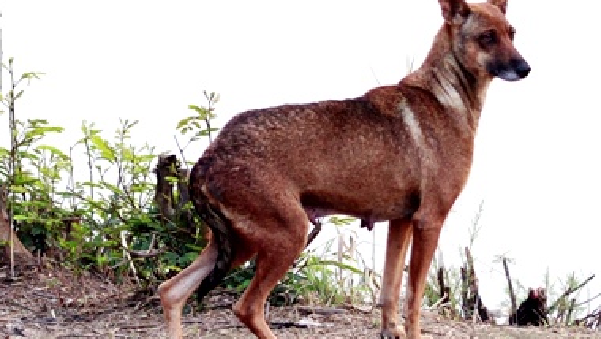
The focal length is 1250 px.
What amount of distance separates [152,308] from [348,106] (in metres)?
2.33

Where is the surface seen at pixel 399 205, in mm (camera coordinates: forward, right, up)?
(8588, 680, -245)

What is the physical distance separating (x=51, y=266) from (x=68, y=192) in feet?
2.15

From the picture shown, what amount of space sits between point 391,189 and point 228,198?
4.10ft

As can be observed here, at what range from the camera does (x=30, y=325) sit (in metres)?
9.15

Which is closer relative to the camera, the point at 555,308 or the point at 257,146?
the point at 257,146

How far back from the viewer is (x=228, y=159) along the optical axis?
7.91 metres

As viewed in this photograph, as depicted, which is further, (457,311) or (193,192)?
(457,311)

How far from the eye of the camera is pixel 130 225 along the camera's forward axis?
32.2 feet

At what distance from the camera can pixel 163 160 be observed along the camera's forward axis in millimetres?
9837

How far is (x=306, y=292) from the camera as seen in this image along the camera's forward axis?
9949mm

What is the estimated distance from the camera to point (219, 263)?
8.21 meters

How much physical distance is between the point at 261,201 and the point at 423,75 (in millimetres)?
1823

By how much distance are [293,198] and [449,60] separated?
172 cm

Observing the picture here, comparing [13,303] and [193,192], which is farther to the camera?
[13,303]

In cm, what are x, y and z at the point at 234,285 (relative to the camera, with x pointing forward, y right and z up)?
(970, -51, -90)

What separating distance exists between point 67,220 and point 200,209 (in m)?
2.90

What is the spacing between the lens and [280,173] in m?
7.96

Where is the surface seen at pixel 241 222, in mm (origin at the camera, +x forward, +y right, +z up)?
(7889, -374, -334)

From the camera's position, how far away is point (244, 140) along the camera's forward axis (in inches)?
315

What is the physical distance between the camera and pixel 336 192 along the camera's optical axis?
8279 millimetres
